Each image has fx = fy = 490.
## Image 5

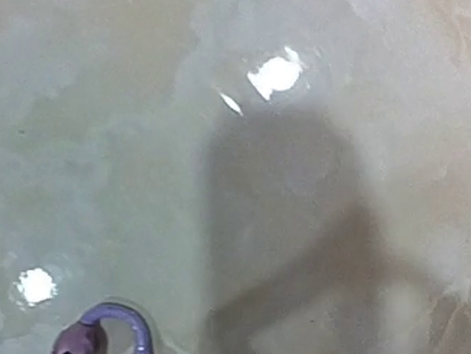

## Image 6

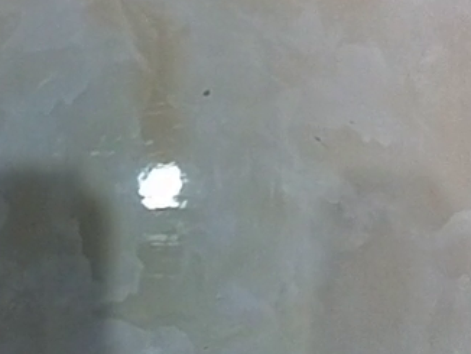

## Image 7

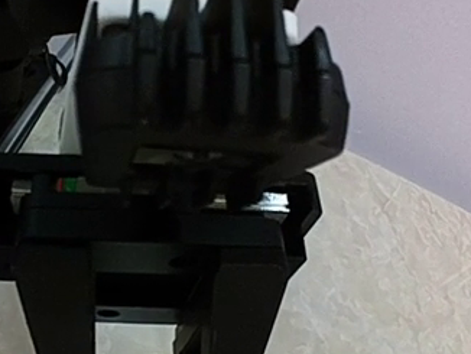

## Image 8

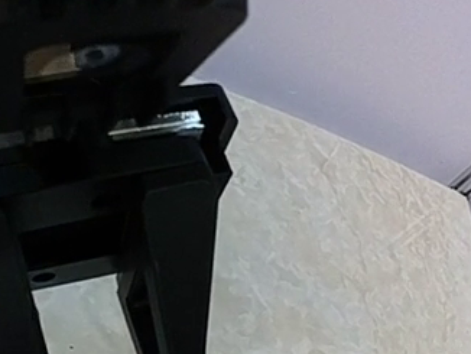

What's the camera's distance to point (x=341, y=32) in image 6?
12.2 cm.

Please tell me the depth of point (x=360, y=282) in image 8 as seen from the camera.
51.1 cm.

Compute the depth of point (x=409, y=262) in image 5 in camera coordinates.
11.7 cm.

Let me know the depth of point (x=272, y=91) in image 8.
68.0 cm.

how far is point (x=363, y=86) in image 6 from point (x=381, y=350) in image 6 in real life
6.6 cm.

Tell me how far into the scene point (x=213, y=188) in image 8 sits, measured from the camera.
12.1 cm.

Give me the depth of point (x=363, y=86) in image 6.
12.2 cm.

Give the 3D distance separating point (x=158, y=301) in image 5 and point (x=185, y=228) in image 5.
2.1 cm.

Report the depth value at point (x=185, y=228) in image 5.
12.1 cm.

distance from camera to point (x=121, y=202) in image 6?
10.3 cm.

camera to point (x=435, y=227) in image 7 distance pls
62.1 cm.

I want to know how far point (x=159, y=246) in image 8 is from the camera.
11.3 cm.

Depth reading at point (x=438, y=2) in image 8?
55.9 cm.

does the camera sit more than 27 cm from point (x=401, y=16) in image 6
No.

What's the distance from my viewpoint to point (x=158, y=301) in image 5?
12.4 cm.

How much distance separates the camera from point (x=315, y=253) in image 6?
11.4 cm.

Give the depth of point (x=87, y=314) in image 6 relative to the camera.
9.8 cm.

